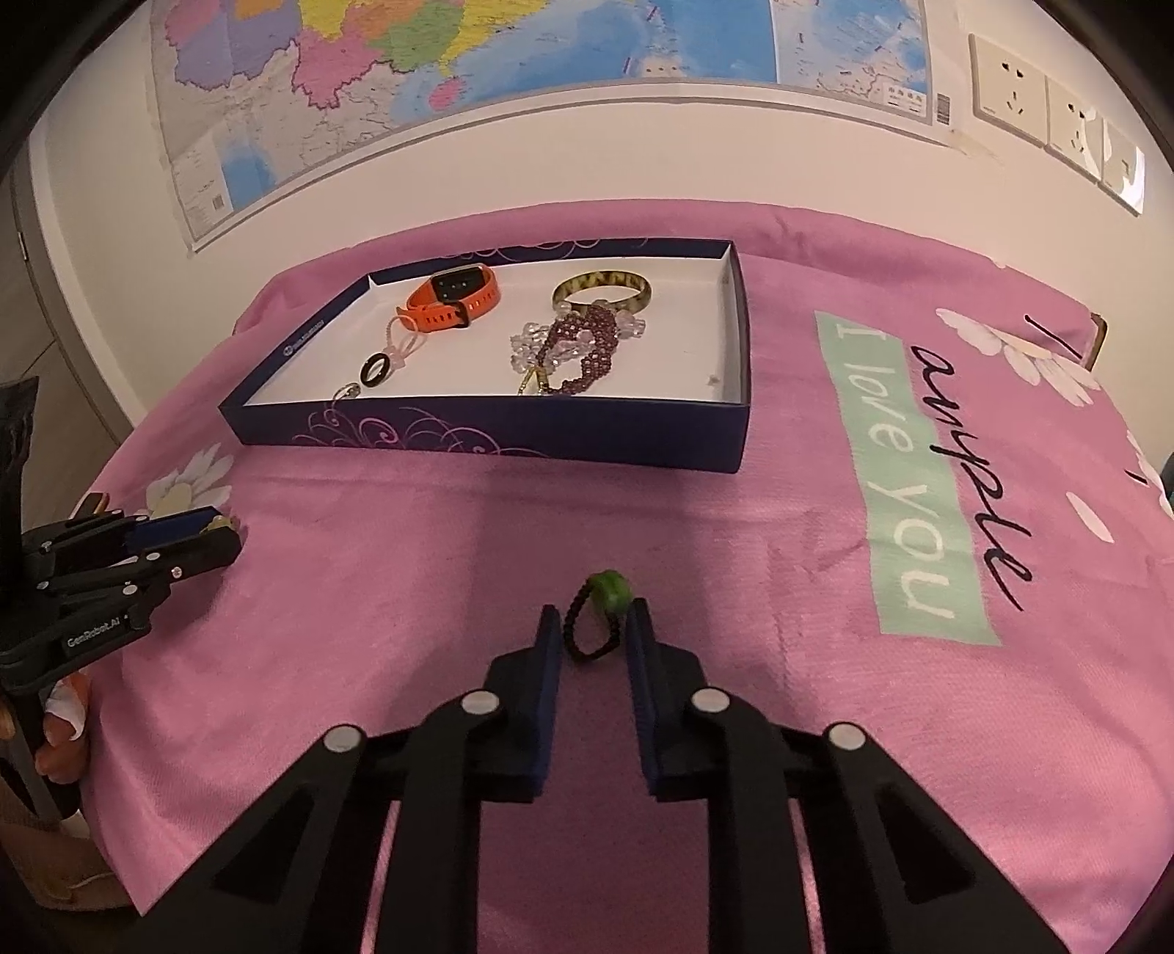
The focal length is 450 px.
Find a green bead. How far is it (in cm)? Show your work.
Position in the image: (609, 588)
Edge pixels: (605, 570), (617, 617)
Apparent size = √((617 - 605)² + (617 - 570)²) = 49 px
Actual size ≈ 1.4 cm
Distance from the camera = focal length · actual size / apparent size = 450 · 1.4 / 49 = 12.9 cm
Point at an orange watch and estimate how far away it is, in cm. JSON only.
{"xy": [425, 312], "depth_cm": 25.9}
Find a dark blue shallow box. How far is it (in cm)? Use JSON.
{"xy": [654, 432], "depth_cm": 15.4}
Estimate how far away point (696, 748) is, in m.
0.07
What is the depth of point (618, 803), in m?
0.10
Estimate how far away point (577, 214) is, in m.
0.32
